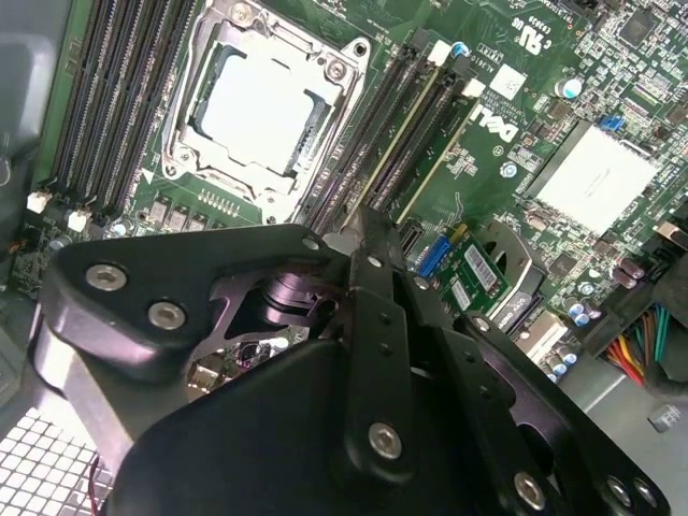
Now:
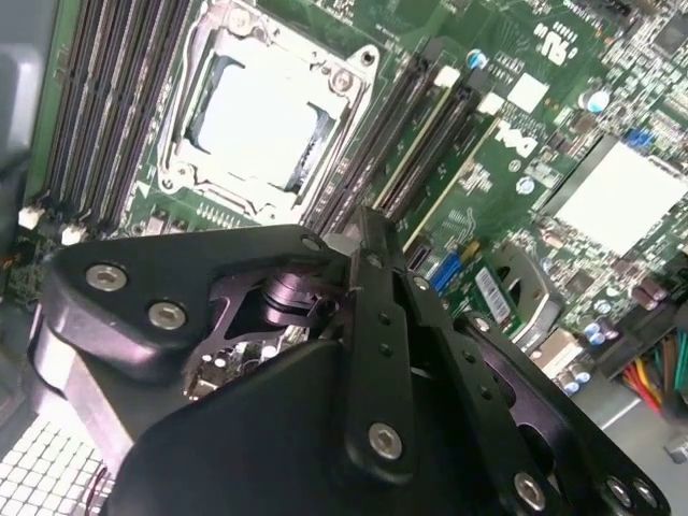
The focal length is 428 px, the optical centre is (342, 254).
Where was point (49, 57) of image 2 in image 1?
[62, 49]
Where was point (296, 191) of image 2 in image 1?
[293, 176]
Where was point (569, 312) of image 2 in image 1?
[554, 294]
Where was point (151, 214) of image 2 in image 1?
[154, 200]
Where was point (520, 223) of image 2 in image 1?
[505, 206]
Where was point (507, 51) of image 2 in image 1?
[488, 42]
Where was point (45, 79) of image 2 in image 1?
[57, 69]
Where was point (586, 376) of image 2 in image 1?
[573, 358]
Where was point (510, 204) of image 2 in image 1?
[495, 188]
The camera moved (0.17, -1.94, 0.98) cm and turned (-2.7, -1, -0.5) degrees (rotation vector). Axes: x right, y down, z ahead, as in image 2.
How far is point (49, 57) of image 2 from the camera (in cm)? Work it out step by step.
In image 1: (62, 49)
Lens distortion: small
Without the rotation = (62, 49) rotated by (2.7, 1, 0.5) degrees = (68, 24)
Shift in y = 24 - 57 = -33 px
Pixels from centre = 24 - 254 = -230 px
Depth = (focal length * move down - pixels from centre * move ahead) / shift = (428 * (-1.94) - (-230) * 0.98) / (-33) = (-830.32 - (-225.4)) / (-33) = -604.92 / (-33) = 18.3 cm
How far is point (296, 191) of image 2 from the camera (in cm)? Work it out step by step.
In image 1: (293, 176)
Lens distortion: small
Without the rotation = (293, 176) rotated by (2.7, 1, 0.5) degrees = (301, 155)
Shift in y = 155 - 191 = -36 px
Pixels from centre = 155 - 254 = -99 px
Depth = (focal length * move down - pixels from centre * move ahead) / shift = (428 * (-1.94) - (-99) * 0.98) / (-36) = (-830.32 - (-97.02)) / (-36) = -733.3 / (-36) = 20.4 cm
